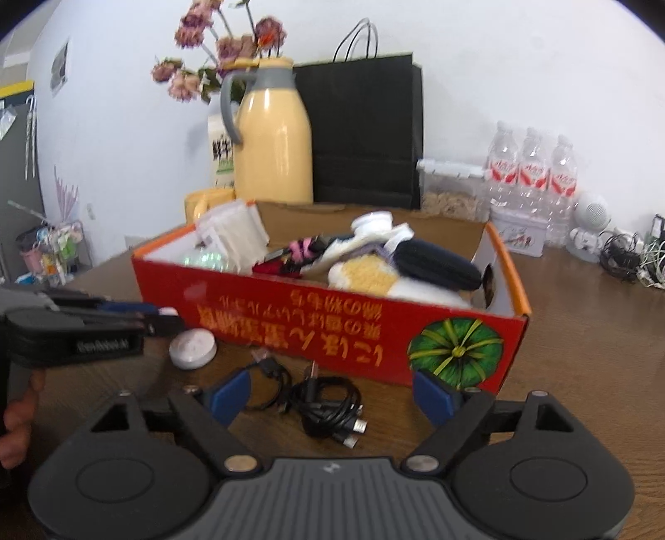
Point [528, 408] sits 7.3 cm from the camera.
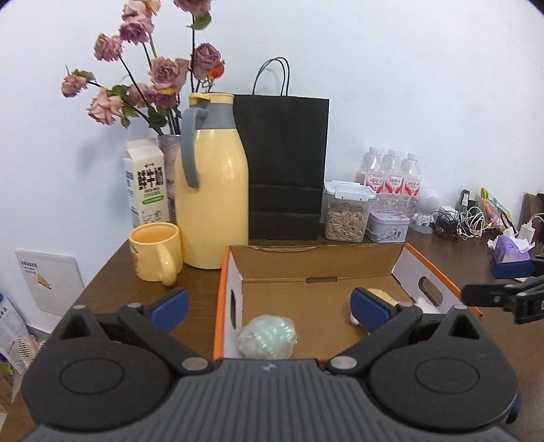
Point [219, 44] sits 52.0 cm from the camera.
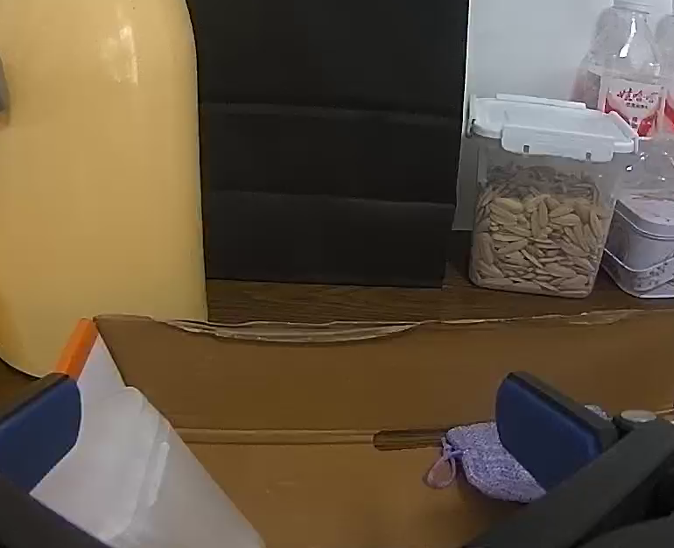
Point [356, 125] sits 43.4 cm from the camera.
